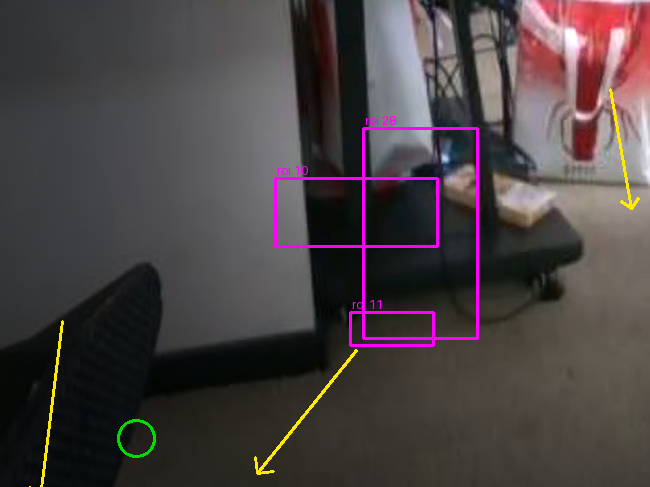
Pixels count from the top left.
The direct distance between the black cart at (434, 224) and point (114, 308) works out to 100.0 centimeters.
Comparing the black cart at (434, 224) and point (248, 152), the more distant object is the black cart at (434, 224).
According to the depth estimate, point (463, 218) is 108.8 centimeters from the camera.
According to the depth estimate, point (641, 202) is 126.4 centimeters from the camera.
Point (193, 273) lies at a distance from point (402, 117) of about 39.4 centimeters.
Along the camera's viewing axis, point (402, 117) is 107.4 centimeters out.
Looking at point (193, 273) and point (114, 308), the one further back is point (193, 273).
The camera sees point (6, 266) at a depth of 86.5 centimeters.
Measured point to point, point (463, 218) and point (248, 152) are 40.9 centimeters apart.
